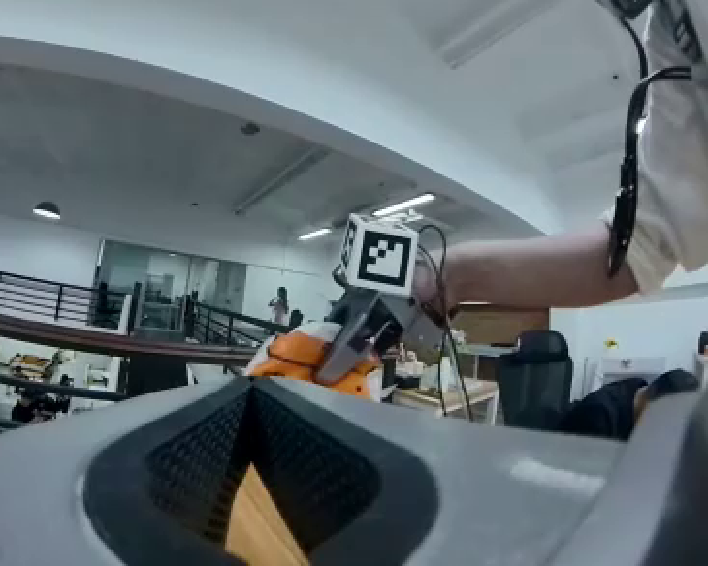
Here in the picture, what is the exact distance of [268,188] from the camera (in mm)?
5158

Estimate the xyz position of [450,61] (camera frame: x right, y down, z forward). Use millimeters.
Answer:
(1059, -2018, 2402)

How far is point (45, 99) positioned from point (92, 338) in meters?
4.132

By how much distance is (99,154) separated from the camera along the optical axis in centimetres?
346.6

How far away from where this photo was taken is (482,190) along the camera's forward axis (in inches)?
95.52

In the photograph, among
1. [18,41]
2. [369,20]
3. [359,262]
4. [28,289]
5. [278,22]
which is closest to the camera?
[359,262]

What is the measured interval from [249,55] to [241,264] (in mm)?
5839

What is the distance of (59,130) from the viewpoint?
8.529ft

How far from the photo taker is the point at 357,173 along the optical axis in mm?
4775

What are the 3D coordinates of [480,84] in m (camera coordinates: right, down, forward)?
(1.492, -2.031, 2.804)

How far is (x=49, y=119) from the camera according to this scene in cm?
228.4

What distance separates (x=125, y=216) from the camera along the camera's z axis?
4.781m

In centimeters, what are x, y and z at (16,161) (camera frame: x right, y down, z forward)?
(-650.5, -224.8, 294.3)

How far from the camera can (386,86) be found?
5.949 feet

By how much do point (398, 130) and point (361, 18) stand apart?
1023 millimetres

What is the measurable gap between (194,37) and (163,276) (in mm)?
6064

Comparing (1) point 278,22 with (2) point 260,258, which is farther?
(2) point 260,258

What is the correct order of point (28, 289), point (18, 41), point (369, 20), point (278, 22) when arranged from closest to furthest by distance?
point (18, 41), point (278, 22), point (369, 20), point (28, 289)

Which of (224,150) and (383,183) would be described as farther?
(383,183)

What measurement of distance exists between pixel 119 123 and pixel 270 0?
3289 mm

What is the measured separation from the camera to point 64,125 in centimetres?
252.9

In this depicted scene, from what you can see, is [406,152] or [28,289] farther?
[28,289]

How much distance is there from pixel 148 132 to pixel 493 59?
451.0 centimetres
